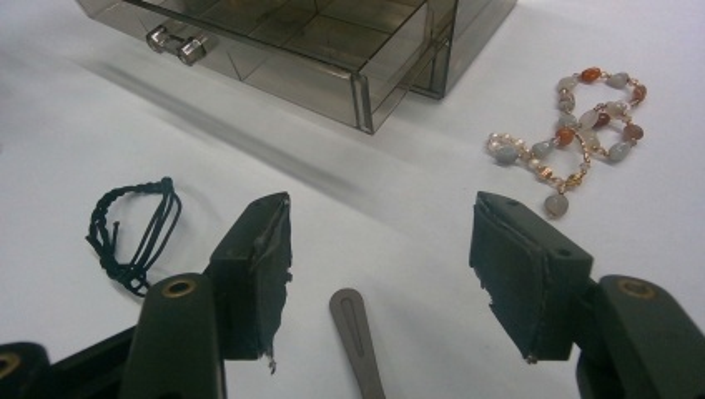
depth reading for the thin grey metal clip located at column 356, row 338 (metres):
0.134
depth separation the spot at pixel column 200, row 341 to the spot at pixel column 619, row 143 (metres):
0.118
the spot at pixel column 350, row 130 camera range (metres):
0.202
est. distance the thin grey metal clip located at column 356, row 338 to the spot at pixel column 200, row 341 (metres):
0.088
